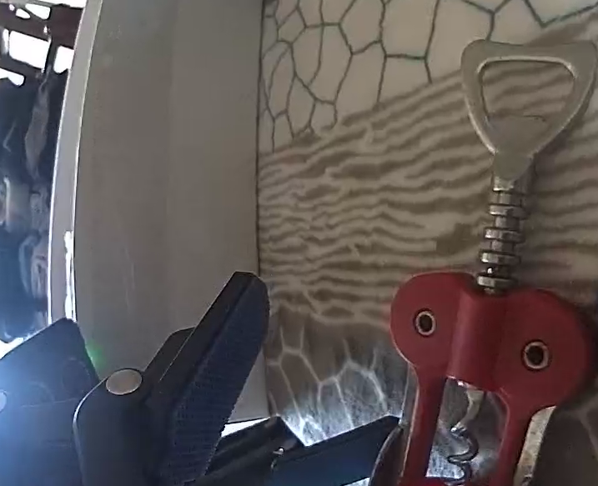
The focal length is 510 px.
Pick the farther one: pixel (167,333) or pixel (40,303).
pixel (40,303)
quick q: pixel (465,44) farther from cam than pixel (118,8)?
no
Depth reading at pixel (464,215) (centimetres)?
around 14.9 cm
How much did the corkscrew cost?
Can't tell from the photo.
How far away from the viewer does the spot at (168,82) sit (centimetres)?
around 25.7 cm
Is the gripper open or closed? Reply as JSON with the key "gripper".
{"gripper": "open"}
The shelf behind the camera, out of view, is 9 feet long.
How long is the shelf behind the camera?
The shelf behind the camera is 9 feet long.
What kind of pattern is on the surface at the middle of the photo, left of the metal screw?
It has wavy brown and cream stripes, like a zebra print.
